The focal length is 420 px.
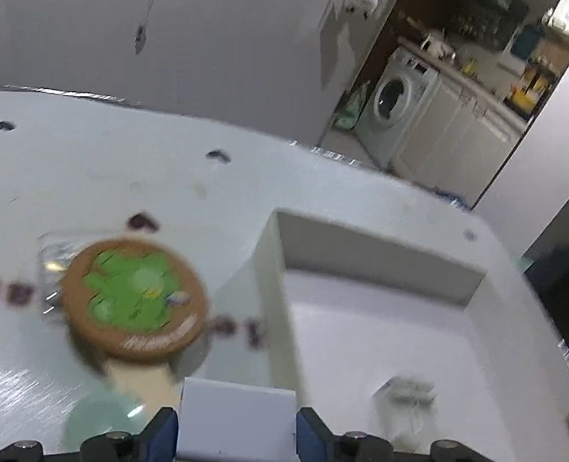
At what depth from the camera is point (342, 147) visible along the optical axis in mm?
2885

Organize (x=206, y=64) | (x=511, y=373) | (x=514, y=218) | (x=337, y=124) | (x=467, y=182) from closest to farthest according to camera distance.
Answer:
(x=511, y=373) < (x=206, y=64) < (x=514, y=218) < (x=467, y=182) < (x=337, y=124)

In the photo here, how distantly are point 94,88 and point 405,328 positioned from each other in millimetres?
1015

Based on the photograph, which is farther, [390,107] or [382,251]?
[390,107]

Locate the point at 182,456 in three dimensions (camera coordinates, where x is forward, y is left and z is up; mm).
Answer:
(114, 31, -70)

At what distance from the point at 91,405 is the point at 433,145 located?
2.495 m

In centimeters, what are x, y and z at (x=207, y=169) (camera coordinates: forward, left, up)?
(44.8, 8.2, 6.8)

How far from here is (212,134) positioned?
52.3 cm

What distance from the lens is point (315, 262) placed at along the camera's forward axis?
0.374 meters

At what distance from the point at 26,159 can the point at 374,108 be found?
9.625 feet

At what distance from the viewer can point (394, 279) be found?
40.6 centimetres

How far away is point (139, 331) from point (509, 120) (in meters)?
2.116

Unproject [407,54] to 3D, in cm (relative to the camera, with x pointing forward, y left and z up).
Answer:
(274.1, -89.2, 130.3)

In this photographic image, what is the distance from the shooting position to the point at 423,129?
248.7 cm

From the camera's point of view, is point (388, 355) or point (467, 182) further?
point (467, 182)

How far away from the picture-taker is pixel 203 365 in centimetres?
25.6

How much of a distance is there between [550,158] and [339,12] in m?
1.178

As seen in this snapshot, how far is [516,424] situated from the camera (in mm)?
334

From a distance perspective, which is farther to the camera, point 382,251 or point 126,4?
point 126,4

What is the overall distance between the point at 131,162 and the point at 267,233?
0.176m

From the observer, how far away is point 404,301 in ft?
1.333

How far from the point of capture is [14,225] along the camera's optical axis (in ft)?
0.915

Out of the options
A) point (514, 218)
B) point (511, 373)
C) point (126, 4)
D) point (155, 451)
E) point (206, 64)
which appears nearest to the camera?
point (155, 451)
